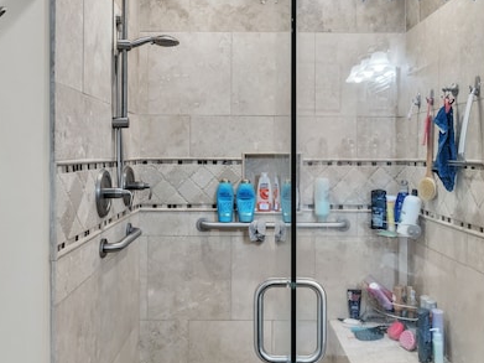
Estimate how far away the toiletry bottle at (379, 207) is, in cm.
180.8
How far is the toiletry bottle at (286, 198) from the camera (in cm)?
163.2
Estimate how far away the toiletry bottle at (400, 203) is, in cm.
177.6
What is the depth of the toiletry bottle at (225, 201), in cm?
234.7
